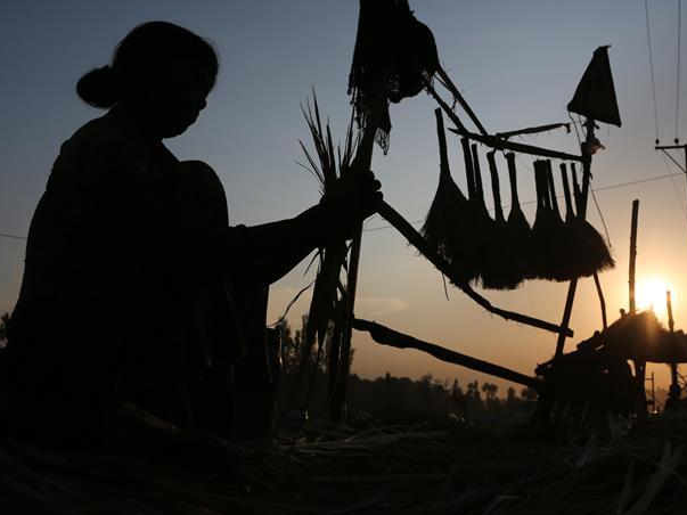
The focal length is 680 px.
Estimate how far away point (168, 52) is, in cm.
166.7
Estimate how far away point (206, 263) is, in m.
1.388
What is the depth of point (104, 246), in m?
1.464
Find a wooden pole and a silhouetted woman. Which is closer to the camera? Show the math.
Wooden pole: pixel (349, 293), depth: about 185.4 cm
Silhouetted woman: pixel (146, 258), depth: about 139.8 cm
Depths: 139.8 < 185.4
Closer to the camera: silhouetted woman
